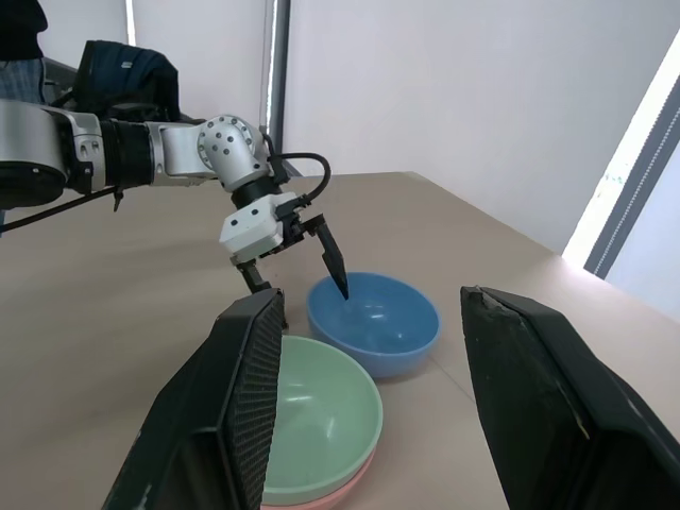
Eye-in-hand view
closer to camera: the surface at (337,261) or the surface at (33,95)? Use a full sentence. Comparing how far the surface at (337,261) and the surface at (33,95) are from the camera, the nearer is the surface at (337,261).
I want to know how far the surface at (407,316) is from the surface at (33,95). Use a full sentence. The Euclidean distance from the surface at (407,316) to the surface at (33,95) measures 114.5 cm.
How far from the camera would you say the surface at (19,86) is? Use a full sentence. The camera's distance to the surface at (19,86) comes out to 102.7 cm.
Depth to the surface at (47,152), please. Use a full sentence. Seen from the camera, the surface at (47,152) lies at a depth of 30.7 cm.
How far from the camera would you say the surface at (233,326) is? Use a full sentence. Measured from the camera, the surface at (233,326) is 7.5 cm away.
How far back from the lens is the surface at (52,197)? Use a full sentence. In camera coordinates, the surface at (52,197) has a depth of 32.0 cm.
